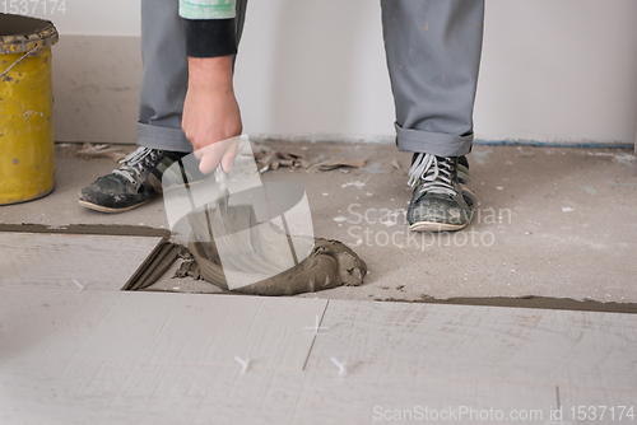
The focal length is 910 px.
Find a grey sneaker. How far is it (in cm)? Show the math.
Pixel: (130, 182)
Edges: (85, 206), (186, 153)
Apparent span = √((186 - 85)² + (206 - 153)²) = 114 px
Physical span ≈ 18.5 cm
Distance = focal length · physical span / apparent span = 910 · 18.5 / 114 = 147.7 cm
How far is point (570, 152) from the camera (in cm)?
171.4
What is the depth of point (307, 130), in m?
1.784
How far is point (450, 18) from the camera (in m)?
1.387
